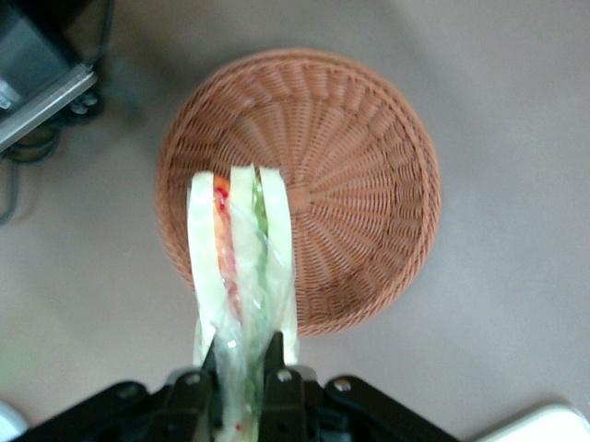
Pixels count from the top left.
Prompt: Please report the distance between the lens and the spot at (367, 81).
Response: 33.4 cm

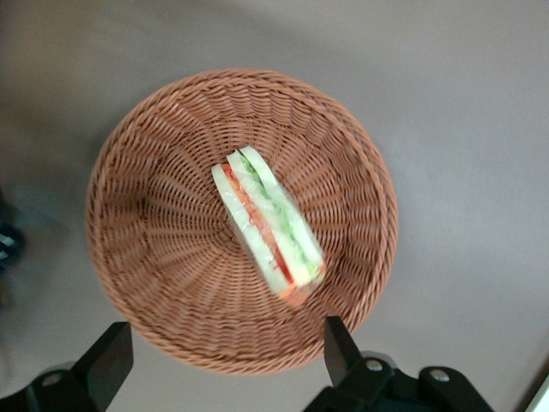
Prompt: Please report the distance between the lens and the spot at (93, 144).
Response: 35.8 cm

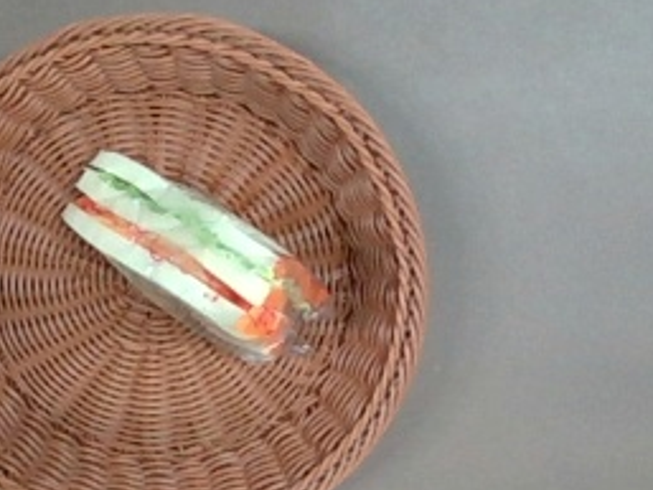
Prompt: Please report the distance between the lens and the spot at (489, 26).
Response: 58.0 cm

